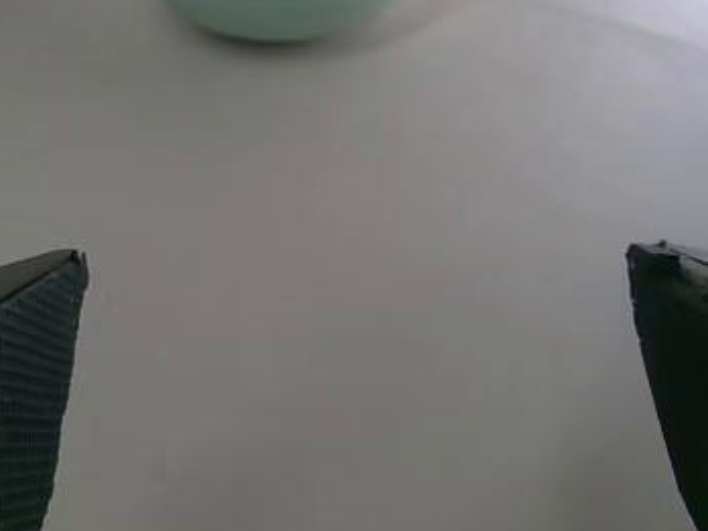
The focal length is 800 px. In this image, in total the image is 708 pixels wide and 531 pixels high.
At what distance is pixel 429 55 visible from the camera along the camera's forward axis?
30.4 cm

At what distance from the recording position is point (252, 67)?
0.292 metres

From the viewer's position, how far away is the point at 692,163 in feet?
0.851

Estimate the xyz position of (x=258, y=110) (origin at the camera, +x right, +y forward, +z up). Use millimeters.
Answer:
(-33, 271, 54)

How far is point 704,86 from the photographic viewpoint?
296 mm

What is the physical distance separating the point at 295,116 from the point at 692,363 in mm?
198

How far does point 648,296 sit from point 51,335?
0.070 meters

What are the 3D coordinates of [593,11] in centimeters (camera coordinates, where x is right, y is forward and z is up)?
(10.1, 33.8, 10.8)

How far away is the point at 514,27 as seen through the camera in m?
0.324

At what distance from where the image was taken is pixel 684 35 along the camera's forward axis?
1.064 feet

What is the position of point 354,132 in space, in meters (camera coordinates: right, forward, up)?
(0.000, 0.264, 0.044)

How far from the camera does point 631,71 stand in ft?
0.991

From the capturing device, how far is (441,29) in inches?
12.61

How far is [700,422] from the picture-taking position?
0.288 feet
